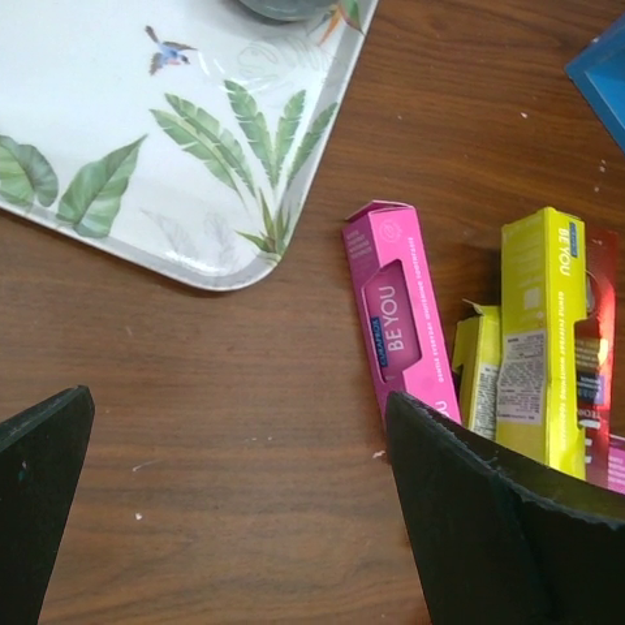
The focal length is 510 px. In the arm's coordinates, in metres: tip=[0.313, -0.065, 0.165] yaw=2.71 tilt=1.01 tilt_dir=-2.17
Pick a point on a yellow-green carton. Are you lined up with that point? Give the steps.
Yellow-green carton: at (544, 253)
Spot straight below the gripper: (178, 396)
Offset right in the image: about 0.202 m
Offset up in the image: about 0.083 m
Image right, in the arm's axes = (cos(yaw), sin(yaw)) = (cos(2.71), sin(2.71)) = (-0.908, 0.418)
Image up, in the arm's axes = (-sin(yaw), cos(yaw)) = (-0.418, -0.908)
Move = offset right * image right + offset up * image up = 0.202 * (-0.908, 0.418) + 0.083 * (-0.418, -0.908) = (-0.218, 0.009) m
Goal = tip + move = (0.313, -0.065) + (-0.218, 0.009) = (0.095, -0.056) m
Distance to move = sqrt((-0.218)^2 + 0.009^2) = 0.218 m
Lined up (within 0.02 m)? 0.218 >= 0.02, so no
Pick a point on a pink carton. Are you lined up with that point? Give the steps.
Pink carton: at (382, 235)
Spot straight below the gripper: (178, 396)
Offset right in the image: about 0.114 m
Offset up in the image: about 0.095 m
Image right, in the arm's axes = (cos(yaw), sin(yaw)) = (cos(2.71), sin(2.71)) = (-0.908, 0.418)
Image up, in the arm's axes = (-sin(yaw), cos(yaw)) = (-0.418, -0.908)
Move = offset right * image right + offset up * image up = 0.114 * (-0.908, 0.418) + 0.095 * (-0.418, -0.908) = (-0.143, -0.039) m
Goal = tip + move = (0.313, -0.065) + (-0.143, -0.039) = (0.170, -0.104) m
Distance to move = sqrt((-0.143)^2 + (-0.039)^2) = 0.148 m
Lined up (within 0.02 m)? 0.148 >= 0.02, so no
